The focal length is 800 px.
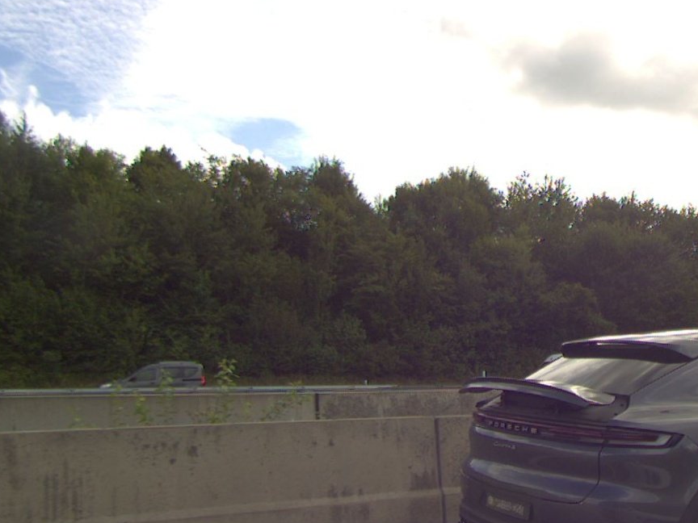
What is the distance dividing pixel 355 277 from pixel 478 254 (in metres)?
11.9

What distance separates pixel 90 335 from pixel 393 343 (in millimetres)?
17866

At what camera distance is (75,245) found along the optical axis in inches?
1931

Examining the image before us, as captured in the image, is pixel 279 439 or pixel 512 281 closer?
pixel 279 439

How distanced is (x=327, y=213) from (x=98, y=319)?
716 inches

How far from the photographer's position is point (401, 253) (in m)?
56.4

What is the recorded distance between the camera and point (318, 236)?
5466cm

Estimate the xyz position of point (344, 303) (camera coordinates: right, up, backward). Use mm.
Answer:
(-157, -2917, -58478)

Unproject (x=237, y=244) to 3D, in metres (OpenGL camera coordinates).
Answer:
(-6.77, 0.96, -52.82)

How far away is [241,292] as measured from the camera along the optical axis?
52.7 metres

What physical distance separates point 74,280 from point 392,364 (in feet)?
62.7

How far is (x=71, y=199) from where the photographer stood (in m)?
51.0

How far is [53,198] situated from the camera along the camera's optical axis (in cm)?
5301

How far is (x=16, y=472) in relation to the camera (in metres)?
5.87

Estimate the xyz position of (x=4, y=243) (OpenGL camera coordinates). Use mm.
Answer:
(-19043, 750, -50163)

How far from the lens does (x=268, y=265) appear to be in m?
52.5

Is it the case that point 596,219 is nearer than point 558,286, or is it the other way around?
point 558,286

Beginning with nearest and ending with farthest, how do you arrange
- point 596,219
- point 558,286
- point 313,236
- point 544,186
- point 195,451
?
point 195,451
point 313,236
point 558,286
point 596,219
point 544,186

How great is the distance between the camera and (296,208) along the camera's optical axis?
6012 cm

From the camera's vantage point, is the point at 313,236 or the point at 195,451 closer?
the point at 195,451

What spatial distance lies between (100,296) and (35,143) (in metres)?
11.4

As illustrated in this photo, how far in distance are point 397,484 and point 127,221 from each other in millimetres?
51396

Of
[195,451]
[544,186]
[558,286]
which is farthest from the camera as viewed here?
[544,186]
